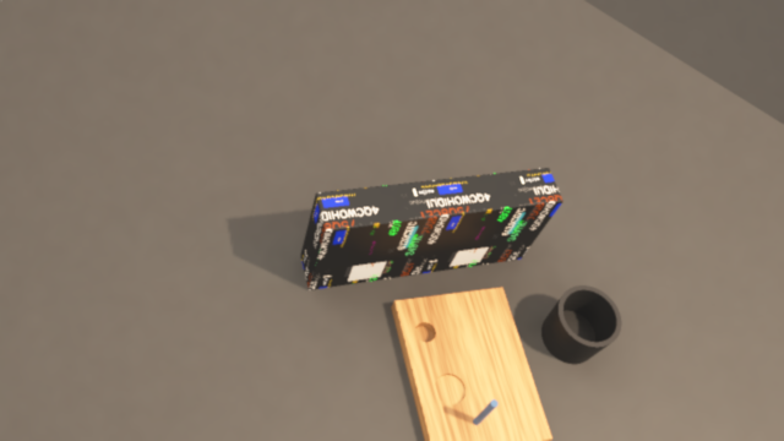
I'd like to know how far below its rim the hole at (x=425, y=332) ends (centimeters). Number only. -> 1.0
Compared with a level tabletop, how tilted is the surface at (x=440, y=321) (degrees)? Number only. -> 1
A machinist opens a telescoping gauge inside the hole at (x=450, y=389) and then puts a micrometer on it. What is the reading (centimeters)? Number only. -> 2.8
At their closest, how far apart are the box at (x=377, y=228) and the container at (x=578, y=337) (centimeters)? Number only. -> 5.9
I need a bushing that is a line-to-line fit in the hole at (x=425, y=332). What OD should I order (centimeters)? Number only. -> 1.9
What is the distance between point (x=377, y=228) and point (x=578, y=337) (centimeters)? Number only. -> 20.7
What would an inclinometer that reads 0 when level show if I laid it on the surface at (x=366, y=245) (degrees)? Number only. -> 90
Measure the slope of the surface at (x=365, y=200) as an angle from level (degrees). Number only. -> 0
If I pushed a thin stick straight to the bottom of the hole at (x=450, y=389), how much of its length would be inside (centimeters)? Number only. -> 0.3
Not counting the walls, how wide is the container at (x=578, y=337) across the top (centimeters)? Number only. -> 5.1
